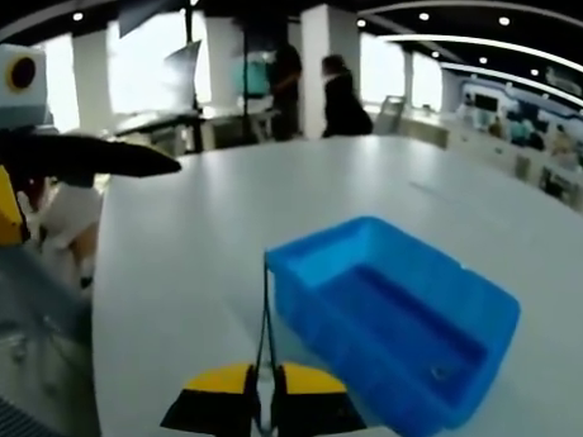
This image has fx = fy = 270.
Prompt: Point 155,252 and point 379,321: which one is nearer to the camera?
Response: point 379,321

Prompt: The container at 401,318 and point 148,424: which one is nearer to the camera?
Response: point 148,424

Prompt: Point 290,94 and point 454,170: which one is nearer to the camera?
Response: point 454,170

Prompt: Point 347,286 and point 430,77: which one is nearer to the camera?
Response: point 347,286

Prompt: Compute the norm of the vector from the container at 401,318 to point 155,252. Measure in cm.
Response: approximately 26.4 cm

